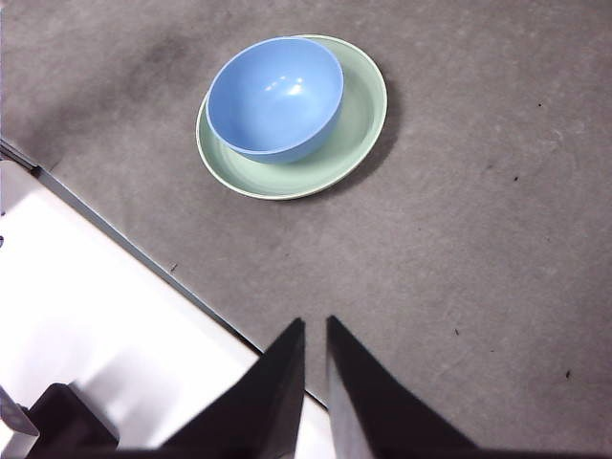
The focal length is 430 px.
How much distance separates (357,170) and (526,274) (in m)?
0.175

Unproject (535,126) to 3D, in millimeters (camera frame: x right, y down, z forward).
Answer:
(204, -94, 400)

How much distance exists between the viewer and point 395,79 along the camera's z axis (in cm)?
45.4

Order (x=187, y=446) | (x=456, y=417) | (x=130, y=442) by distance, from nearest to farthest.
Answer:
1. (x=187, y=446)
2. (x=456, y=417)
3. (x=130, y=442)

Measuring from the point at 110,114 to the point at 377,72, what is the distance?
32.3cm

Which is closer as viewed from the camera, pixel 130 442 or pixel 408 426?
pixel 408 426

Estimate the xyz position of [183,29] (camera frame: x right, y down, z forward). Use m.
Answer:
(-0.168, -0.256, 0.556)

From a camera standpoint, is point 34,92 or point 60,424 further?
point 34,92

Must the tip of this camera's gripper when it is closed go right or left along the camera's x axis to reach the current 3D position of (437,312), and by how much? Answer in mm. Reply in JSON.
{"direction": "right", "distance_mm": 101}

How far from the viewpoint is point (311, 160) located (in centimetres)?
43.3

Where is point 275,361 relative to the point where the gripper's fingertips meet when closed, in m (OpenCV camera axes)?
(-0.009, 0.000, -0.029)

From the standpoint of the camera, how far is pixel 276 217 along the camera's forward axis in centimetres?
42.1

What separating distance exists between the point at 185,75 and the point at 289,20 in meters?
0.142

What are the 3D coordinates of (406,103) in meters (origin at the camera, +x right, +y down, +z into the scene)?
(0.095, -0.127, 0.439)

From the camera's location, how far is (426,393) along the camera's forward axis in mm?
333

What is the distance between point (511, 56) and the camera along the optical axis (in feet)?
1.426

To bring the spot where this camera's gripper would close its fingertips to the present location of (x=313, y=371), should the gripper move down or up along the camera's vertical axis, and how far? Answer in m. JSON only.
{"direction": "down", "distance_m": 0.089}

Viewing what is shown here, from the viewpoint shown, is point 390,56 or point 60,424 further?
point 390,56

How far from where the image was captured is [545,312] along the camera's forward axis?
33.8 centimetres

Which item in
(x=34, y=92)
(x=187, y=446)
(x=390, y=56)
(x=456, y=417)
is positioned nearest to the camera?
(x=187, y=446)

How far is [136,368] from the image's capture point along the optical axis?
0.389 m

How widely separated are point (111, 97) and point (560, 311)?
0.535m

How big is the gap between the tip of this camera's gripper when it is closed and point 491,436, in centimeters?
25.9

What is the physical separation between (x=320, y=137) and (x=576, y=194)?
0.740 feet

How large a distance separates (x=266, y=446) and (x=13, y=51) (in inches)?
29.45

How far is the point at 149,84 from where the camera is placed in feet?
1.740

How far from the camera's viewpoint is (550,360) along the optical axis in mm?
324
